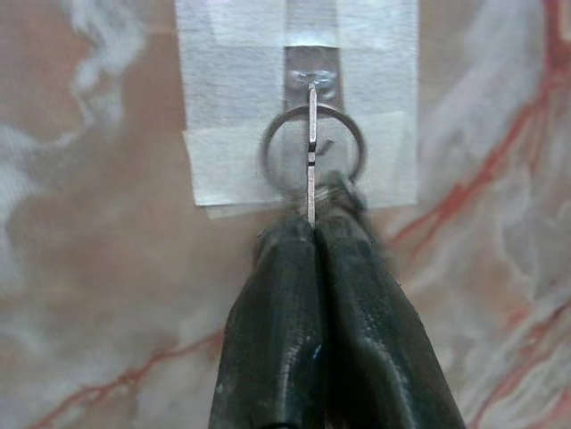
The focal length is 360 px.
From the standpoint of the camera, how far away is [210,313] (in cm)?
16.4

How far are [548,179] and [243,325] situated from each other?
0.218 meters

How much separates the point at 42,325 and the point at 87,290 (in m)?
0.022

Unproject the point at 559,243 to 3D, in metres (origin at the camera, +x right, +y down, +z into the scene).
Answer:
(0.178, 0.023, 0.233)

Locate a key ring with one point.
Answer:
(359, 147)

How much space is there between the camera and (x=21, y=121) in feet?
0.378

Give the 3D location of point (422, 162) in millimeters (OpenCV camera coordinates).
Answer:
(65, -22, 171)

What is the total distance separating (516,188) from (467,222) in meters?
0.035

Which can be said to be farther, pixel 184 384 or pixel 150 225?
pixel 184 384

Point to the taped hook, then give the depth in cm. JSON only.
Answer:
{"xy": [311, 79], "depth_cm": 13.9}

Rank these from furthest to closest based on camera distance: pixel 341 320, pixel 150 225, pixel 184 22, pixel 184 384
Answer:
1. pixel 184 384
2. pixel 150 225
3. pixel 184 22
4. pixel 341 320

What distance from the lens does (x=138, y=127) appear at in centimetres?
12.7

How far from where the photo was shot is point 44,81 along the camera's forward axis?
114 millimetres

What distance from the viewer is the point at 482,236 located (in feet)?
0.673

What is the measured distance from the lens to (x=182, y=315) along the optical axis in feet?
0.524

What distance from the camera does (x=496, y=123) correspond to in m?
0.179

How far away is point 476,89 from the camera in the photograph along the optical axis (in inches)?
6.59

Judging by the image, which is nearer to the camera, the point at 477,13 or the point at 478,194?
the point at 477,13

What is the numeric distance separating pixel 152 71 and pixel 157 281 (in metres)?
0.082
